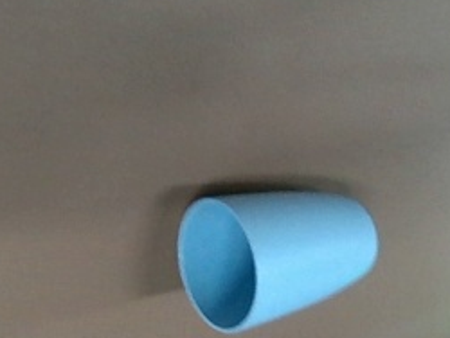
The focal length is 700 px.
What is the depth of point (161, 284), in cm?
44.4
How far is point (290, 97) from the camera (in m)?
0.410
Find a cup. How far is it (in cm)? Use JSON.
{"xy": [292, 257], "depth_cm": 38.5}
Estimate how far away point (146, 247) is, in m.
0.422
